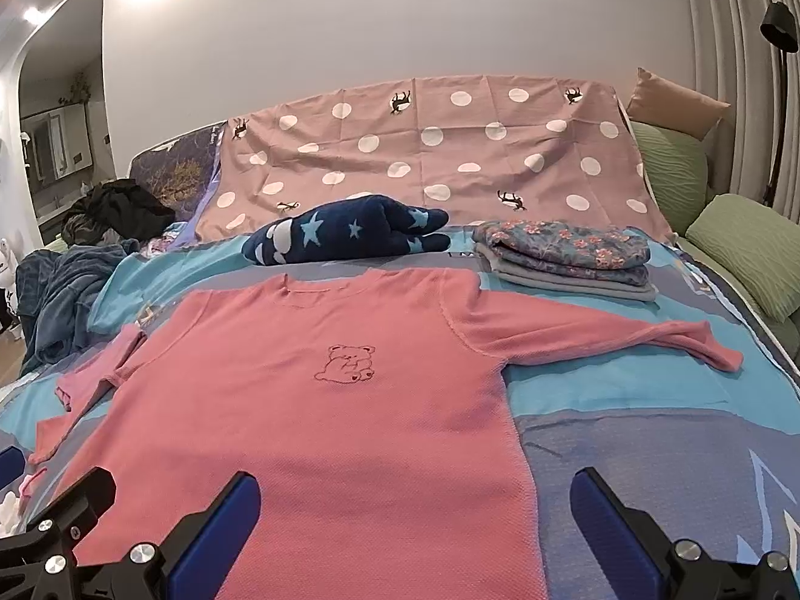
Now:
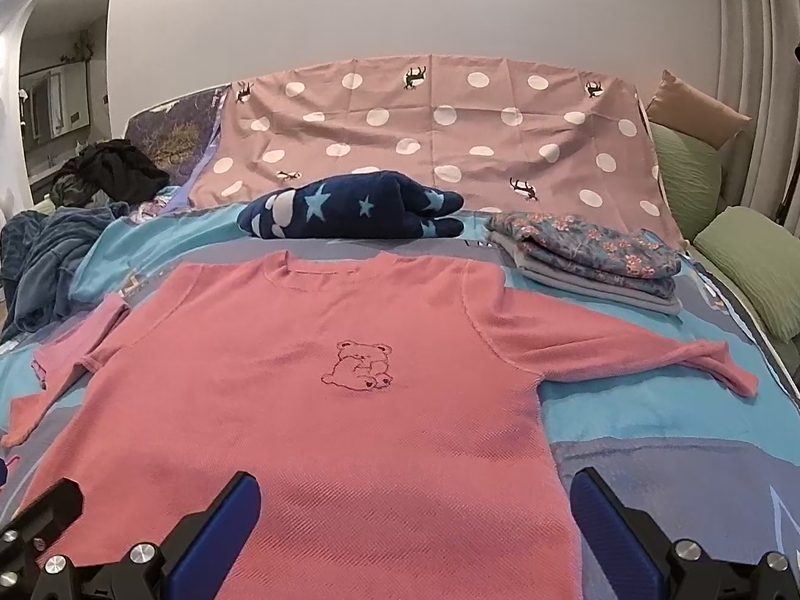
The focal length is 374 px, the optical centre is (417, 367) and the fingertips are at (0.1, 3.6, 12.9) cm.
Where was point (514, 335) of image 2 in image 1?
[484, 328]
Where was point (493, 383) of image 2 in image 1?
[462, 370]
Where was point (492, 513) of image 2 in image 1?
[454, 475]
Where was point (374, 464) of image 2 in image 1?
[355, 440]
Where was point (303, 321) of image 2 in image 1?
[299, 332]
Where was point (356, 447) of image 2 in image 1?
[341, 428]
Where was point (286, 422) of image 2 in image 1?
[283, 413]
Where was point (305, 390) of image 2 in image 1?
[299, 386]
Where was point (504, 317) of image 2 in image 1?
[475, 314]
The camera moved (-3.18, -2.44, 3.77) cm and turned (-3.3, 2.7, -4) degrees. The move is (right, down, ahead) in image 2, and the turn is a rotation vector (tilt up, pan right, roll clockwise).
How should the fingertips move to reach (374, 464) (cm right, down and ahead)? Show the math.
Match in image 1: (355, 440)
Lens distortion: small
Without the rotation = (355, 440) rotated by (3.3, -2.7, 4) degrees = (333, 413)
Disparity in y = 413 - 464 = -51 px
Pixels from centre = 413 - 367 = 46 px
Depth = (focal length * move down - pixels from centre * move ahead) / disparity = (374 * (-2.44) - 46 * 3.77) / (-51) = (-912.56 - 173.42) / (-51) = -1085.98 / (-51) = 21.3 cm
Right of the camera ~ -2.5 cm
Down from the camera ~ 5.7 cm
Offset = (right, down, depth) - fingertips = (-2.5, 5.7, 21.3) - (0.1, 3.6, 12.9) = (-2.6, 2.1, 8.4) cm
Between the fingers? no
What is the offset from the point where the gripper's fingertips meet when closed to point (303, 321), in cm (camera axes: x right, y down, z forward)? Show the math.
Match in image 1: (299, 332)
Lens distortion: small
Without the rotation = (299, 332) rotated by (3.3, -2.7, 4) degrees = (282, 300)
Disparity in x = 282 - 303 = -21 px
Pixels from centre = 282 - 417 = -135 px
Depth = (focal length * move right - pixels from centre * move ahead) / disparity = (374 * (-3.18) - (-135) * 3.77) / (-21) = (-1189.32 - (-508.95)) / (-21) = -680.37 / (-21) = 32.4 cm
Right of the camera ~ -10.3 cm
Down from the camera ~ -4.1 cm
Offset = (right, down, depth) - fingertips = (-10.3, -4.1, 32.4) - (0.1, 3.6, 12.9) = (-10.4, -7.7, 19.5) cm
Between the fingers? no
